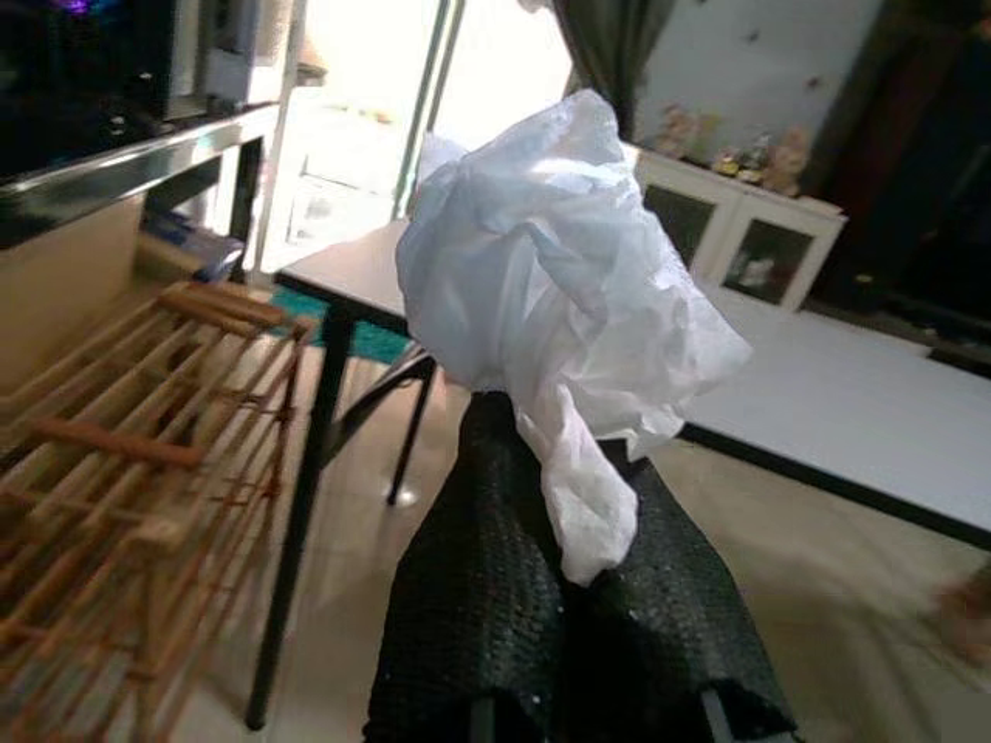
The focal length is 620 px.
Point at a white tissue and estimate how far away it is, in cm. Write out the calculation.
Position in the image: (562, 302)
Edges: (472, 153), (645, 453)
Apparent size = sqrt((645 - 472)**2 + (453 - 153)**2) = 346 px
Real size ~ 5.0 cm
Depth = focal length * real size / apparent size = 620 * 5.0 / 346 = 9.0 cm
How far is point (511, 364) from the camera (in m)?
0.084
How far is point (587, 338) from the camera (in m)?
0.079
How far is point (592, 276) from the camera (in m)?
0.081
